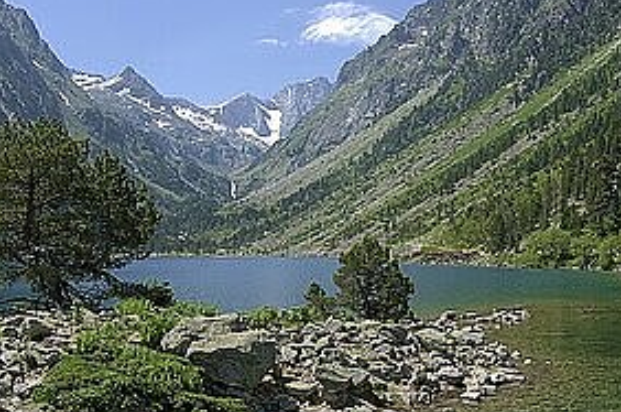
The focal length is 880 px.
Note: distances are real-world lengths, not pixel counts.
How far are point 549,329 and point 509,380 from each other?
25.4m

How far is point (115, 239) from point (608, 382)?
34.2m

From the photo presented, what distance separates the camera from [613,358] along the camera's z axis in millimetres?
50867

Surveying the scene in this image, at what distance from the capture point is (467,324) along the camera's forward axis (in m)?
71.9

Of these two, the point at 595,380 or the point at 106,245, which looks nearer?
the point at 595,380

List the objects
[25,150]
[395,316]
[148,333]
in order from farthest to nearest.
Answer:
1. [395,316]
2. [25,150]
3. [148,333]

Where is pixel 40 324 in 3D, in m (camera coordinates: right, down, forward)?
(-14.06, 6.28, 47.04)

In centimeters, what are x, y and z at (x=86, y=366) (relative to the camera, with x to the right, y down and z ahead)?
(-830, 603, 3331)

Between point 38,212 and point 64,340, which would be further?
point 38,212

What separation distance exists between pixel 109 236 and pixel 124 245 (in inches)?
49.0

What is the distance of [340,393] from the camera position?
39515mm

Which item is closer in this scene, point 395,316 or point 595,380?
point 595,380

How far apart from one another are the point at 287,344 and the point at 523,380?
42.9ft

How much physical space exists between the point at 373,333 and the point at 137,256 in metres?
18.7

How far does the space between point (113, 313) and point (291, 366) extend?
15672 mm

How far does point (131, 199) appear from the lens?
63.2 m

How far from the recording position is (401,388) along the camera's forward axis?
42148 mm

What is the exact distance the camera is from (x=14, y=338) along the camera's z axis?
43.6 meters

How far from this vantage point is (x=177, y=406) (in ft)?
106

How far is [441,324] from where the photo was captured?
70073 millimetres

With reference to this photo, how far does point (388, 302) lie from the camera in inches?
2699

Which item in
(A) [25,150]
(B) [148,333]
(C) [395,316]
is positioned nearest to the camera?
(B) [148,333]

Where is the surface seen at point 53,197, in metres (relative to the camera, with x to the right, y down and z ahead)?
(-16.95, -0.51, 60.02)
